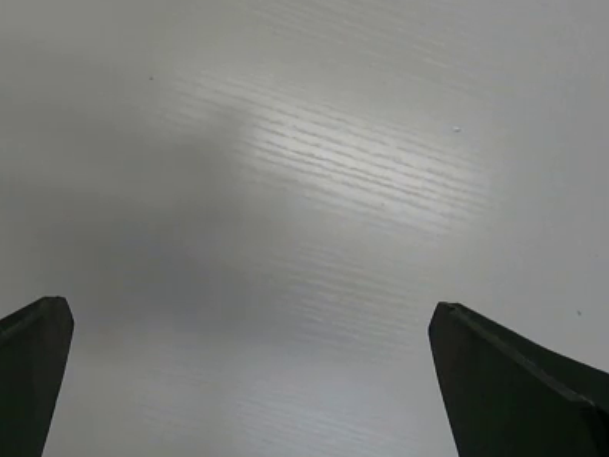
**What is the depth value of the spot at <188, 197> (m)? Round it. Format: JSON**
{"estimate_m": 0.30}

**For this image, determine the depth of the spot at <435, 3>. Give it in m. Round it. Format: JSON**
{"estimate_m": 0.30}

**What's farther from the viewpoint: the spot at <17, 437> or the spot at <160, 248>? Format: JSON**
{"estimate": "spot at <160, 248>"}

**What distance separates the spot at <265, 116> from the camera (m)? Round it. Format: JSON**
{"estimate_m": 0.29}

